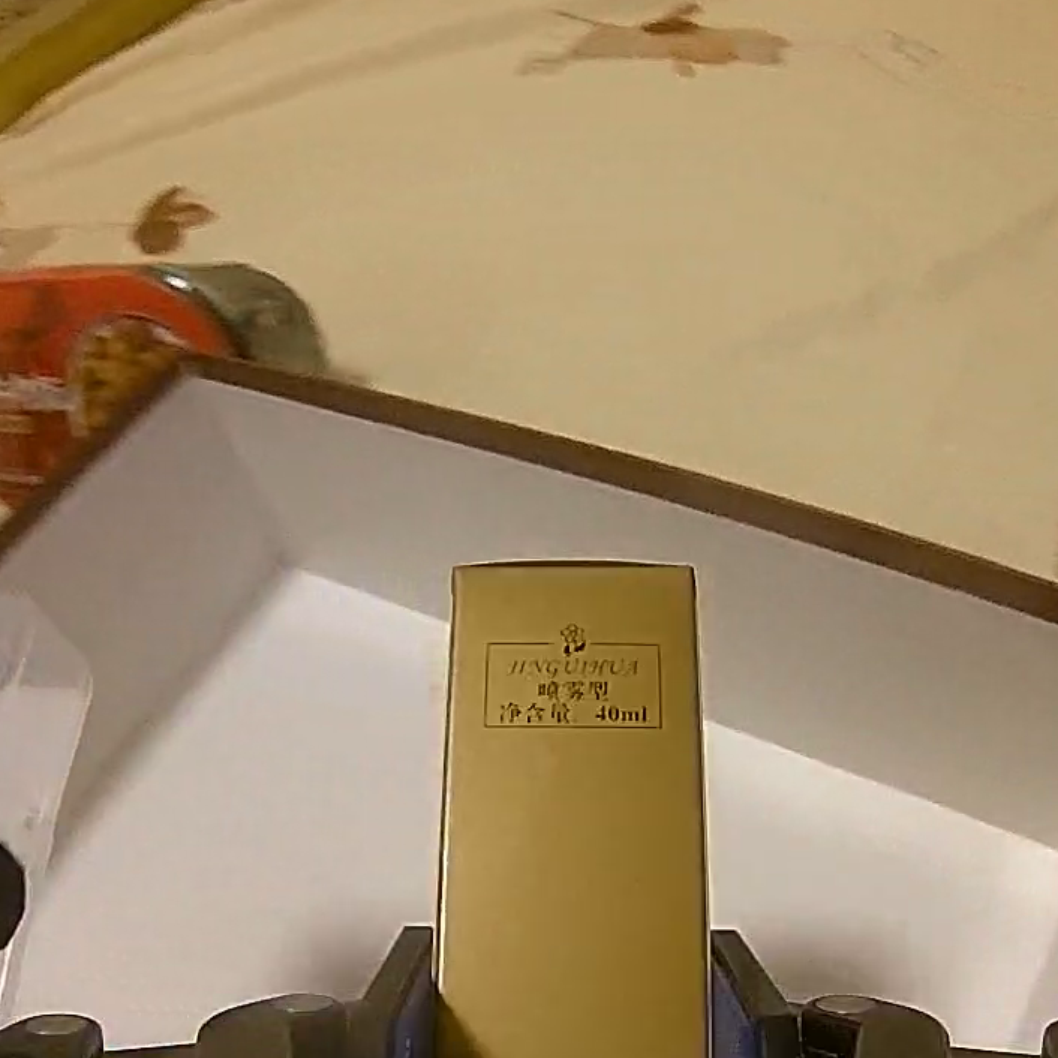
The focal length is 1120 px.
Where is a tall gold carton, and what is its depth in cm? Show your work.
Location: (576, 847)
Opposite edges: (438, 915), (708, 915)
Size in the image = 708 - 438 = 270 px
Physical size ≈ 3.1 cm
Depth = focal length * physical size / size in the image = 1120 * 3.1 / 270 = 12.9 cm
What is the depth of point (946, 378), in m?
0.474
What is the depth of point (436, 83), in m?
0.758
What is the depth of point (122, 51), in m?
0.968
